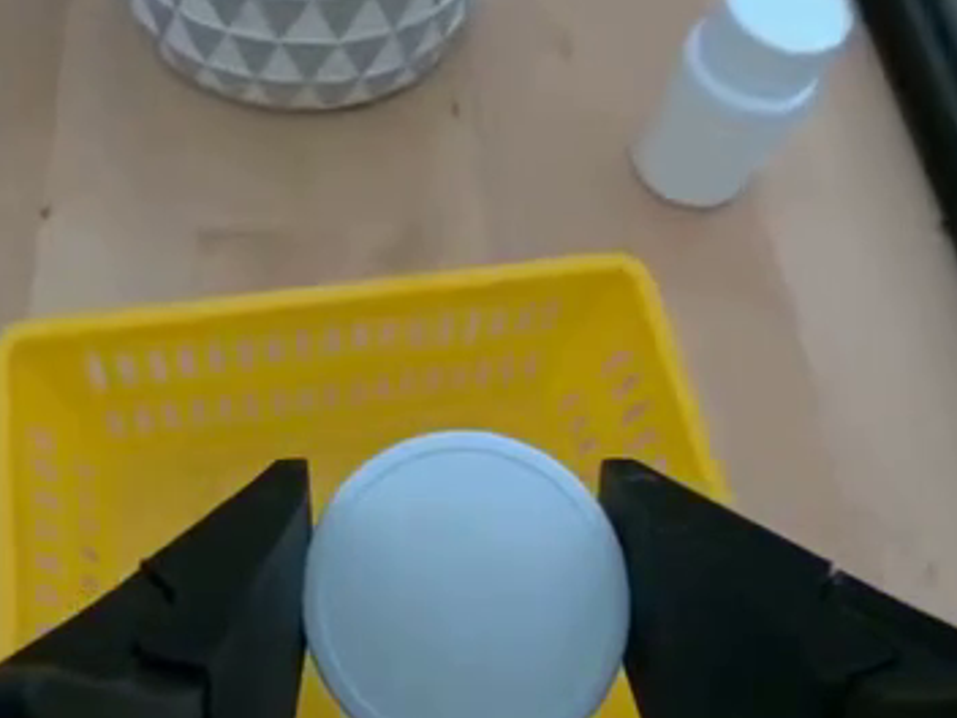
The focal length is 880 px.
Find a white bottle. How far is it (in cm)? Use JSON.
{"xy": [757, 53], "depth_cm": 24.4}
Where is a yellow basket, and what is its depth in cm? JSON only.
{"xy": [148, 398], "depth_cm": 21.7}
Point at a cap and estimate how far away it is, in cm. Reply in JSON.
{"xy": [466, 572], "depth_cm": 9.7}
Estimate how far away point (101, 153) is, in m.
0.284
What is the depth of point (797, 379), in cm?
27.4
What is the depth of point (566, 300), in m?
0.218
